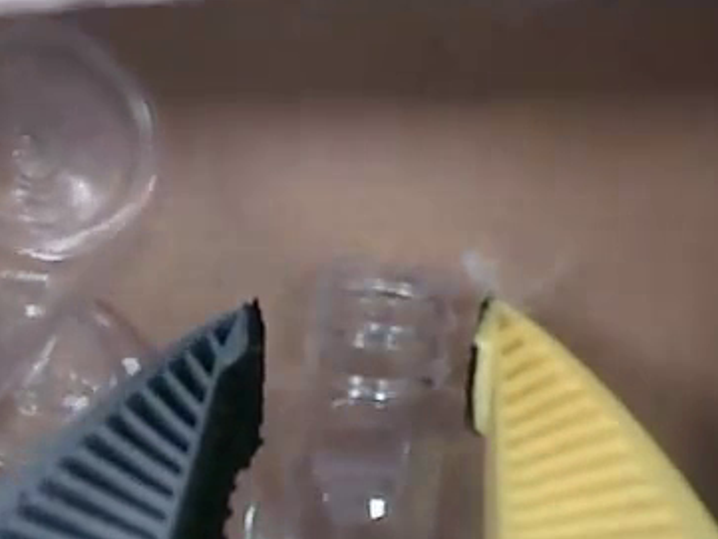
farther one between the cardboard box seen at (631, 140) and the bottle seen at (366, 422): bottle
closest between point (343, 148) and point (601, 524): point (601, 524)
point (289, 400) camera depth (inches): 6.0
sensor-to-point (545, 56) distance (inches): 5.0
point (659, 277) camera depth (inches): 5.4
depth of point (239, 142) (inches): 5.4
point (351, 132) camera distance (inches): 5.3
